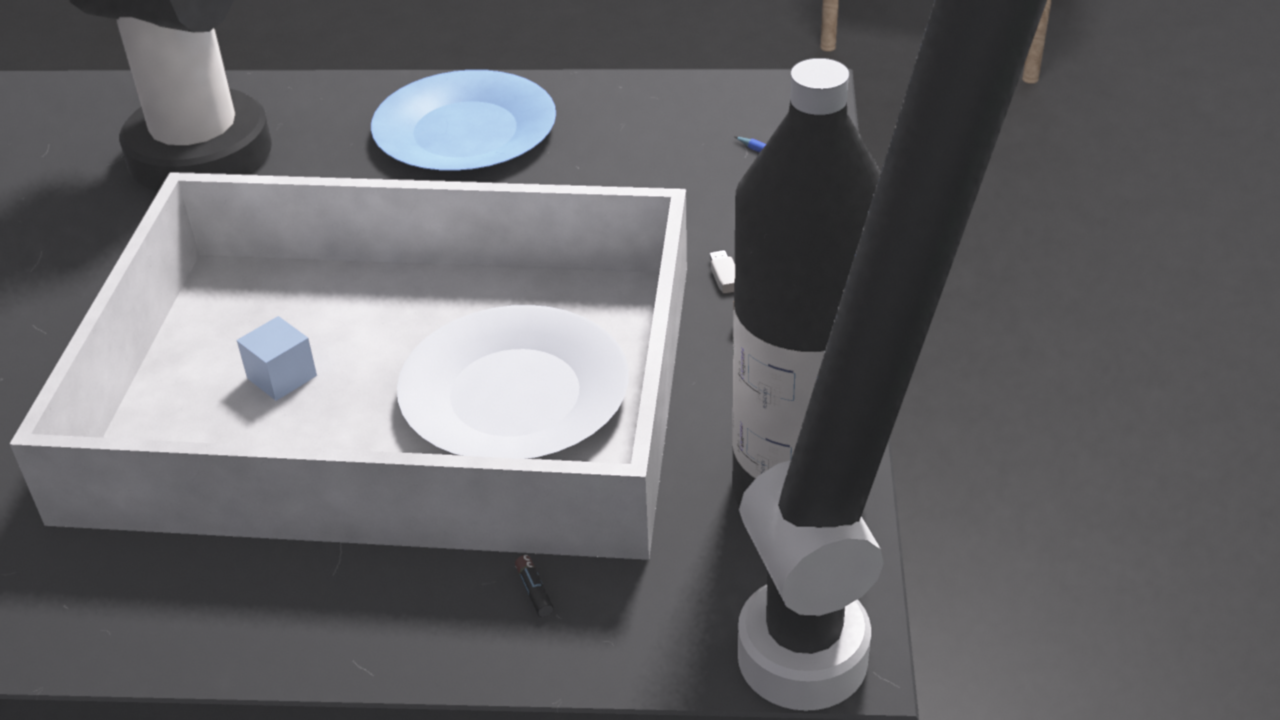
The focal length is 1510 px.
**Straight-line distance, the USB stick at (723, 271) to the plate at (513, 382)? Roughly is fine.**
19cm

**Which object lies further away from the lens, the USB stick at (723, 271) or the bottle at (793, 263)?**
the USB stick

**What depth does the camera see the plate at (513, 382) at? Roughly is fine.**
107cm

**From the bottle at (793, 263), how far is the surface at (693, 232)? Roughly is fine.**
39cm

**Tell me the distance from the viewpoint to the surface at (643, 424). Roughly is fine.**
94cm

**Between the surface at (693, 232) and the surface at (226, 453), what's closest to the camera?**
the surface at (226, 453)

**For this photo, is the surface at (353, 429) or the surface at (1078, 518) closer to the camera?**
the surface at (353, 429)

